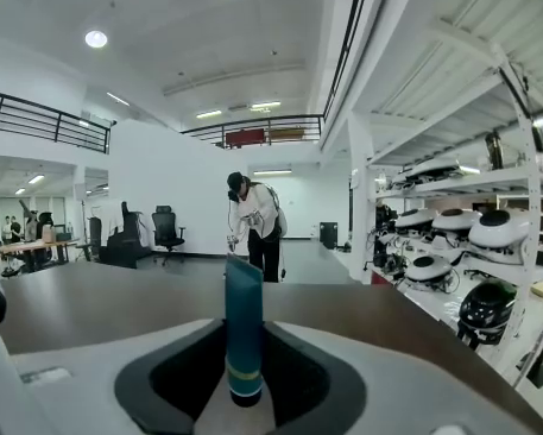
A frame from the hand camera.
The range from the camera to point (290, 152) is 4719 millimetres.
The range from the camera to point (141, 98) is 4749 millimetres.
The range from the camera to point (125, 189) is 3435 millimetres.
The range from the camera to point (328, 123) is 3250 millimetres.
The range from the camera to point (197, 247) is 3442 millimetres.
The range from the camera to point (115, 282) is 378 millimetres.
